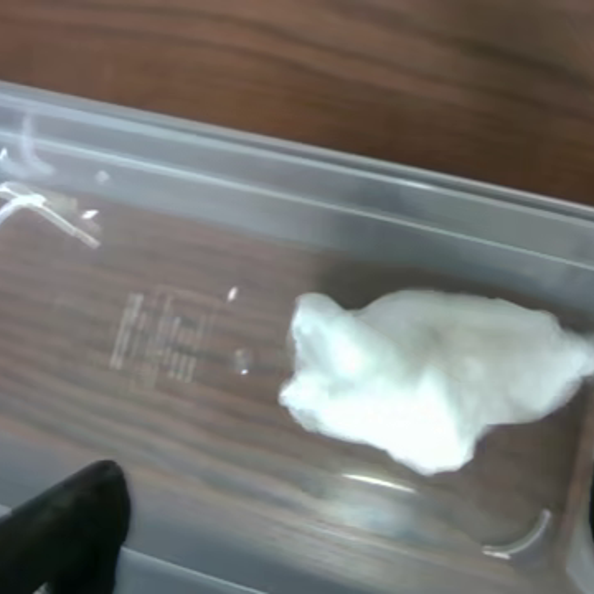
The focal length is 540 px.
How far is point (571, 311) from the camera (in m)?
0.220
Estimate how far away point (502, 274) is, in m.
0.198
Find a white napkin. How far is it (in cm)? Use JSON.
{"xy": [433, 365], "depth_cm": 19.1}
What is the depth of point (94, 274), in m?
0.250
